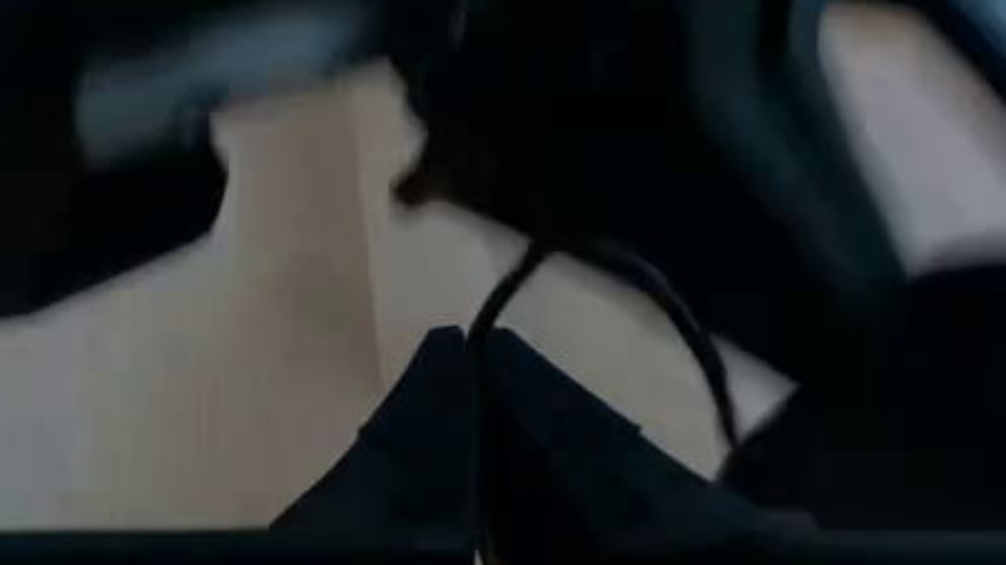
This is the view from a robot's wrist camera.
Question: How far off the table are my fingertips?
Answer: To bring its tips level with the table, the hand must descend 11.7 centimeters.

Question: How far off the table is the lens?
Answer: The lens's height over the table is 20.7 centimeters.

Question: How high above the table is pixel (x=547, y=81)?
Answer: Pixel (x=547, y=81) is 15.0 centimeters above the table.

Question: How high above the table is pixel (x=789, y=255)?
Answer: Pixel (x=789, y=255) is 13.8 centimeters above the table.

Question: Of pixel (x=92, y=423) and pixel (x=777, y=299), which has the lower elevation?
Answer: Of pixel (x=92, y=423) and pixel (x=777, y=299), pixel (x=92, y=423) is lower.

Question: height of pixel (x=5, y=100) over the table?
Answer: Pixel (x=5, y=100) is 16.5 centimeters above the table.

